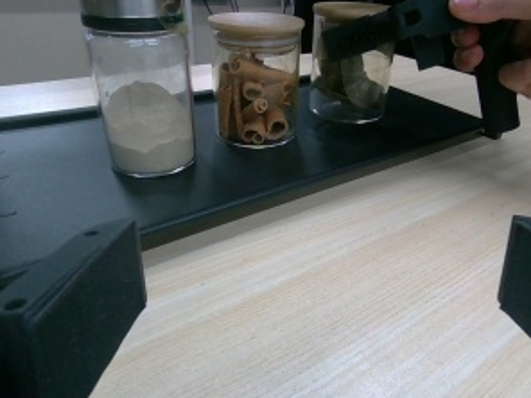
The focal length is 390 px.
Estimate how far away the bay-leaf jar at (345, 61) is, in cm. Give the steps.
True size ≈ 6.5 cm
Edges: (313, 60), (390, 64)
Size in pixels = √((390 − 313)² + (64 − 60)²) = 77 px
Distance from the camera = focal length × true size ÷ size in pixels = 390 × 6.5 ÷ 77 = 32.9 cm
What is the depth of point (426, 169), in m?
0.293
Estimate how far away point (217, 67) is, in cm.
28.5
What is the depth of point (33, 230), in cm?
19.5
